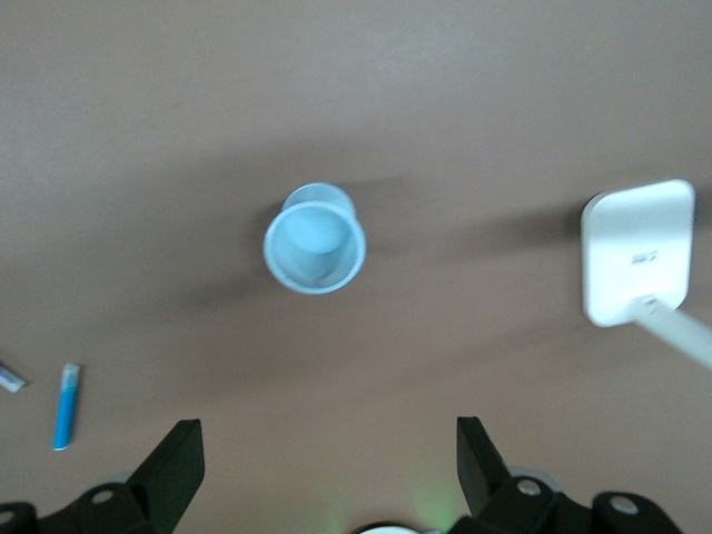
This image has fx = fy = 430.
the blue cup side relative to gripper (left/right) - left
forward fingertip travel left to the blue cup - 322 millimeters
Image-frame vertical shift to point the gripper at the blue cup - up
